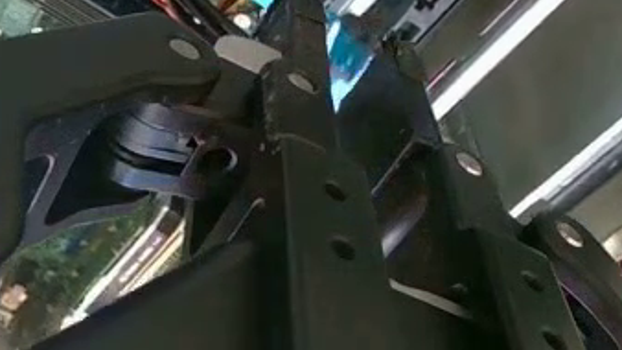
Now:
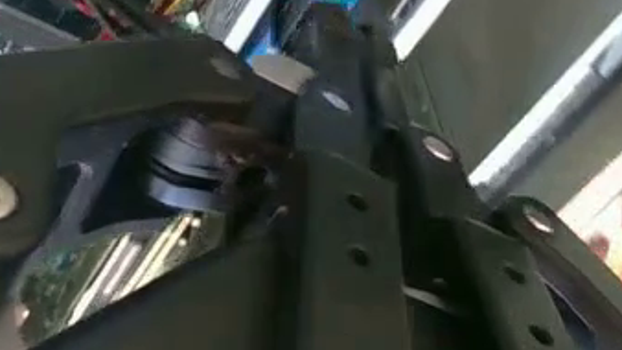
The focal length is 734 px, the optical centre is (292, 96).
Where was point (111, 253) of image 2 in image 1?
[138, 237]
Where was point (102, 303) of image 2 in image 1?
[112, 294]
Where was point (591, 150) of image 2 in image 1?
out of view
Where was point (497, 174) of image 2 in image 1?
[556, 192]
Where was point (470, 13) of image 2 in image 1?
hidden
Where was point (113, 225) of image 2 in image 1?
on the gripper
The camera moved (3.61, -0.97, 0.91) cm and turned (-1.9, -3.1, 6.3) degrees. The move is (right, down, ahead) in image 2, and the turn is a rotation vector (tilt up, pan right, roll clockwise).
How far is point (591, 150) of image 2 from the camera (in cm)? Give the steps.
Same point in image 1: out of view, so can't triangulate
Estimated depth ~ 19.7 cm
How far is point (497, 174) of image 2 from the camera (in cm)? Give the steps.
Same point in image 1: (556, 192)
Lens distortion: small
Without the rotation = (556, 192) rotated by (1.9, 3.1, -6.3) degrees = (609, 137)
Parallax in x = 609 - 497 = 112 px
Pixels from centre = 609 - 292 = 317 px
Depth = (focal length * move right - pixels from centre * move ahead) / parallax = (734 * 3.61 - 317 * 0.91) / 112 = (2649.74 - 288.47) / 112 = 2361.27 / 112 = 21.1 cm
